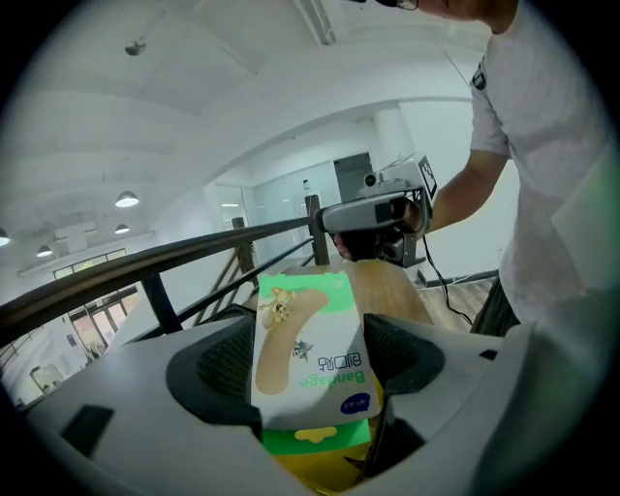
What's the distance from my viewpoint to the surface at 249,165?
It's roughly 195.0 inches from the lens.
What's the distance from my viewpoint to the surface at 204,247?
It's roughly 17.5 inches from the lens.
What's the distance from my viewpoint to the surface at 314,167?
It's roughly 168.3 inches from the lens.
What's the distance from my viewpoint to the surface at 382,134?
It's roughly 115.7 inches from the lens.
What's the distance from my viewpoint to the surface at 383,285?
It's roughly 17.9 inches from the lens.
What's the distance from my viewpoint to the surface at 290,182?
It's roughly 183.4 inches from the lens.
